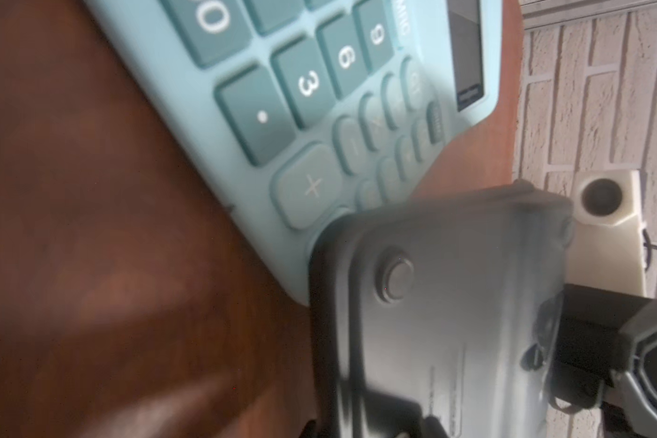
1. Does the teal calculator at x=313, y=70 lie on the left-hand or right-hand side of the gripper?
left
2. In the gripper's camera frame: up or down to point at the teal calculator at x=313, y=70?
up
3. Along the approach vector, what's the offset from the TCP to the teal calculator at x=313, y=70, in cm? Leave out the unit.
2.9
